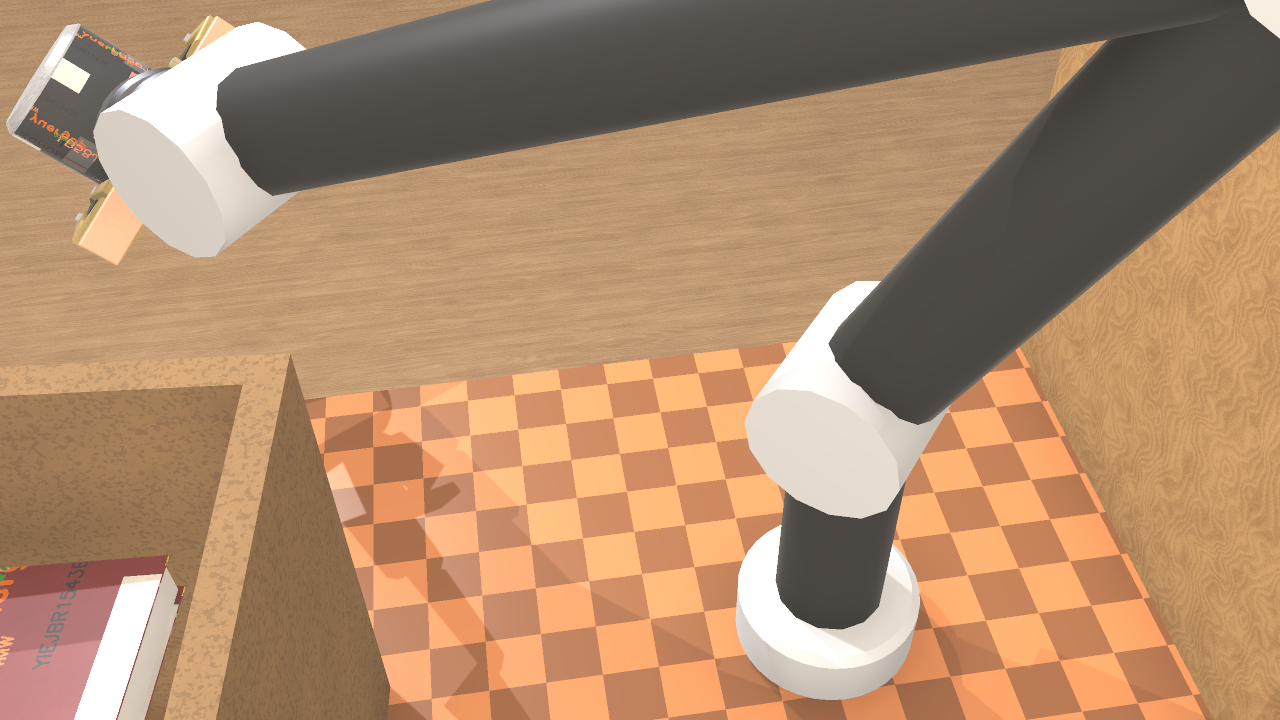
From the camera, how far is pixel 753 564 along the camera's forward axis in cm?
59.0

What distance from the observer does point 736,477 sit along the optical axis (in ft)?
2.206

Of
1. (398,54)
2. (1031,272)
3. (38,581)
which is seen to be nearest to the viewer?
(1031,272)

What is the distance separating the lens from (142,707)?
0.422 meters

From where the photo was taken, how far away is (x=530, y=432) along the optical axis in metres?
0.697

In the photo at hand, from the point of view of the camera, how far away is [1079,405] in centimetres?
66.8

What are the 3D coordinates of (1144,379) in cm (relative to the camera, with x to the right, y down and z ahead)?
(23.9, 0.9, 59.5)

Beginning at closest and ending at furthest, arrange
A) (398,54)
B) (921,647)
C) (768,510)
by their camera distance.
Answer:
1. (398,54)
2. (921,647)
3. (768,510)

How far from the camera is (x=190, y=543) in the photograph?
480 mm

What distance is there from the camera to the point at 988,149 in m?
2.099

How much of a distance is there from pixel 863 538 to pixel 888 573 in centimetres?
7.6

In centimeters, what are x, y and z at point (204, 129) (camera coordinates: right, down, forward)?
(-15.5, -8.2, 44.7)

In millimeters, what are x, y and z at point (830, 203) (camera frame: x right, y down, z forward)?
(304, -250, 2004)

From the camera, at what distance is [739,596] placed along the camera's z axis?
582mm

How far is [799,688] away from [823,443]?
159mm

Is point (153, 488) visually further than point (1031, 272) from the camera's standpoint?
Yes

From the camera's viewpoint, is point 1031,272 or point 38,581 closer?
point 1031,272

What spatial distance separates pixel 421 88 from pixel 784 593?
0.944ft

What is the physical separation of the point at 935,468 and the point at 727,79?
370mm

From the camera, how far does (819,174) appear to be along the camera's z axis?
6.751ft

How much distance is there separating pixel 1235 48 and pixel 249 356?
0.314 meters

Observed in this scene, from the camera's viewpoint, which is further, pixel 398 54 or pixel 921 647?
pixel 921 647

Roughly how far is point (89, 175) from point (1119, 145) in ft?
1.689
